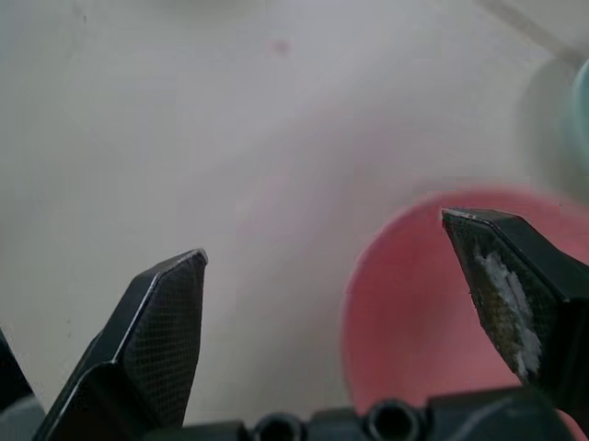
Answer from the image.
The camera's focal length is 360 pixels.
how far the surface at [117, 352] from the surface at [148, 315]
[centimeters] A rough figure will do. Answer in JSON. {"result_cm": 1}
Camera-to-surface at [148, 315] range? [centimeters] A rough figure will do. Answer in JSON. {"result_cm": 7}
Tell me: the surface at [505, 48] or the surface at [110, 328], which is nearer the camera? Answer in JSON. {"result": "surface at [110, 328]"}
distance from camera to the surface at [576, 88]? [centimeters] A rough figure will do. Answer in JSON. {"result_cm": 22}
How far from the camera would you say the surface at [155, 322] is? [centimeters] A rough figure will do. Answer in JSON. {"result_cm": 7}
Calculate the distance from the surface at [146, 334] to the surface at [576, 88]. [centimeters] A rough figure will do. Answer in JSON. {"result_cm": 27}
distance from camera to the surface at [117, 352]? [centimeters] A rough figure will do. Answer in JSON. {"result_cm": 6}
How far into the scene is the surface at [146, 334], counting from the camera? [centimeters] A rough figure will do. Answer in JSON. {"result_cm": 7}
